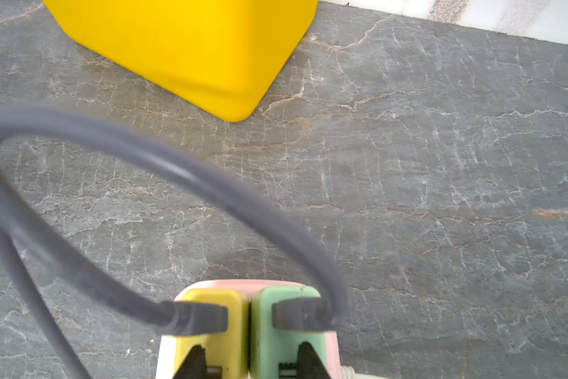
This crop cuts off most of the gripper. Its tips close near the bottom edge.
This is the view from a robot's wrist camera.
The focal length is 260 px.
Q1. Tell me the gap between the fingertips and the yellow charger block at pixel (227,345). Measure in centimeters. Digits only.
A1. 1.0

